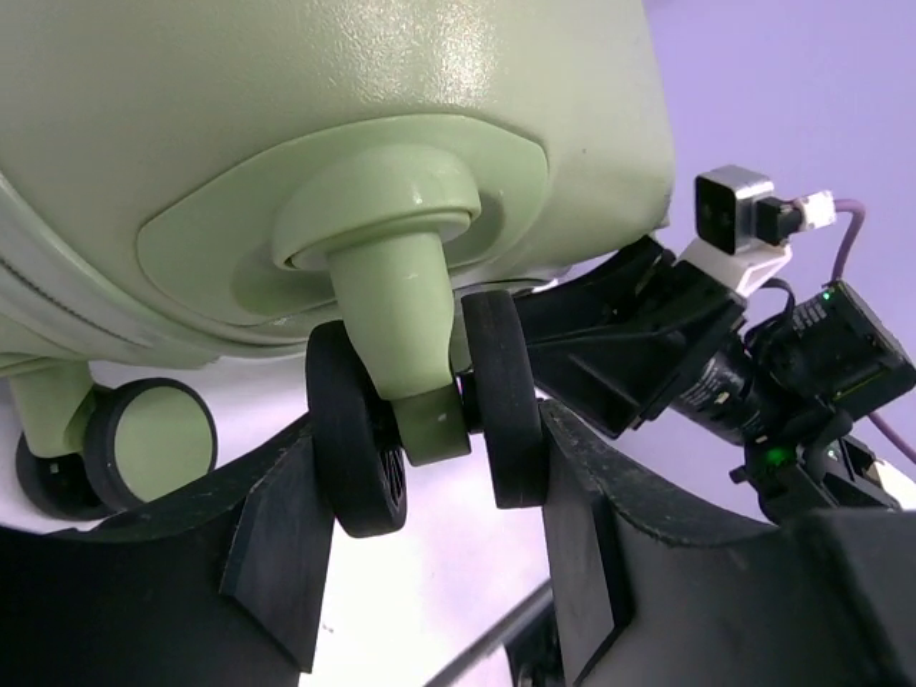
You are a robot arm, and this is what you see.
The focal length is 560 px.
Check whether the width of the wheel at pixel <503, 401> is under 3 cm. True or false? True
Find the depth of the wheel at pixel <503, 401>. Approx. 11.9 cm
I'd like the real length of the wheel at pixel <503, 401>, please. Approx. 4.9 cm
